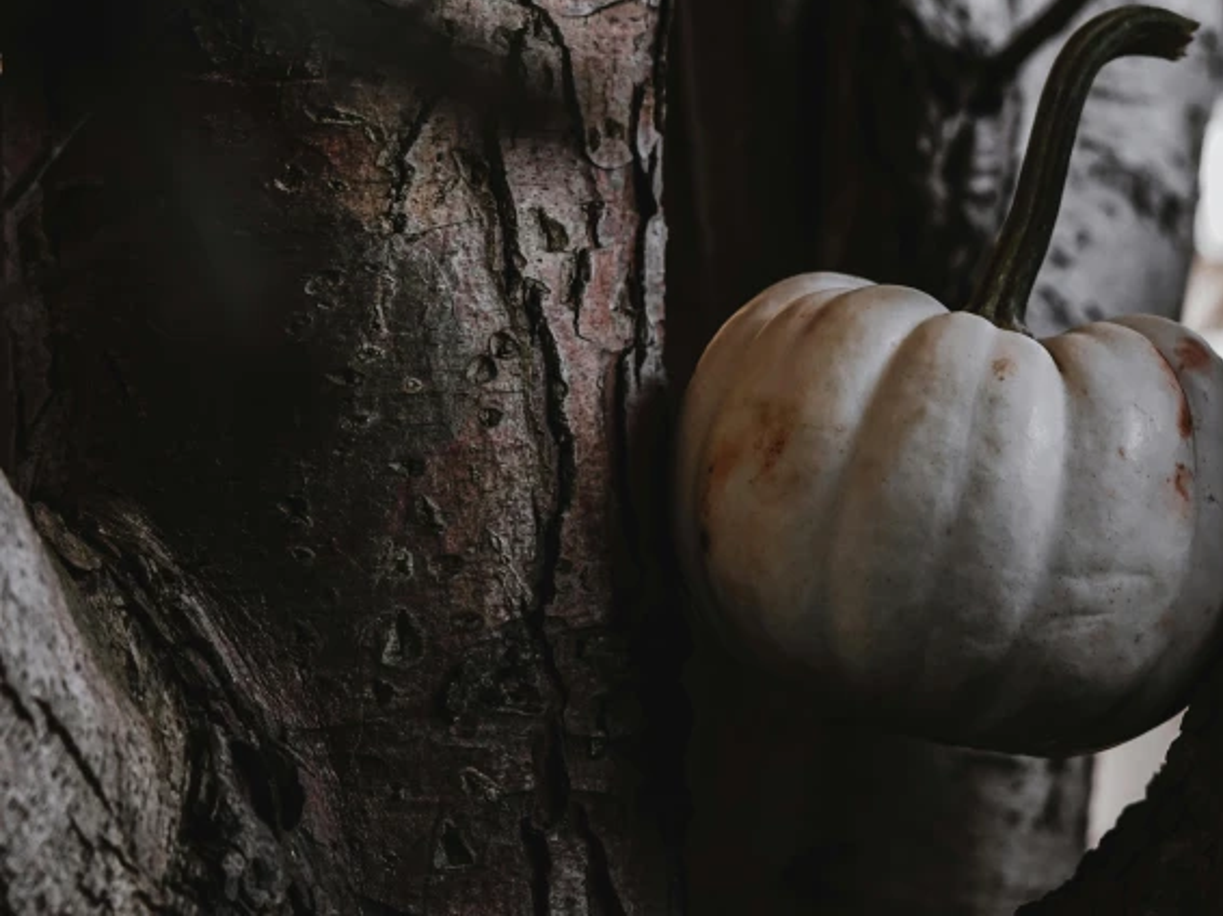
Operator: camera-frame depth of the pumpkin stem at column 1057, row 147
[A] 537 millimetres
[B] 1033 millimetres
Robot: [A]
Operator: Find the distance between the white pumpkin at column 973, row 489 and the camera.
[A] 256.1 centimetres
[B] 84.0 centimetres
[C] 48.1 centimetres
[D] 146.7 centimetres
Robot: [C]
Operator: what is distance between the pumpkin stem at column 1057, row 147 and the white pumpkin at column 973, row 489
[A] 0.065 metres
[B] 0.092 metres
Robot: [B]
